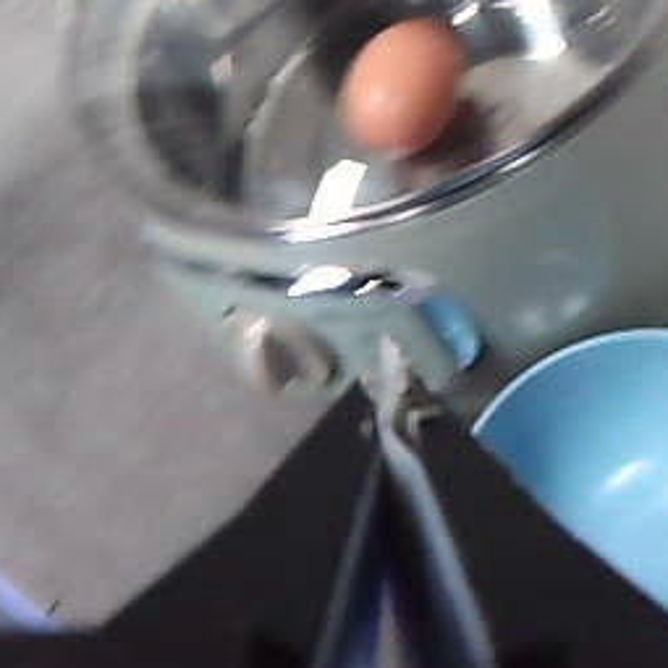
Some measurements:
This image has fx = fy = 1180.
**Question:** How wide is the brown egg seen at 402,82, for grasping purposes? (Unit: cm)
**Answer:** 5.5 centimetres.

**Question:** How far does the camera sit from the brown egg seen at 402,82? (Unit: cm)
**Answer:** 43.6 centimetres.

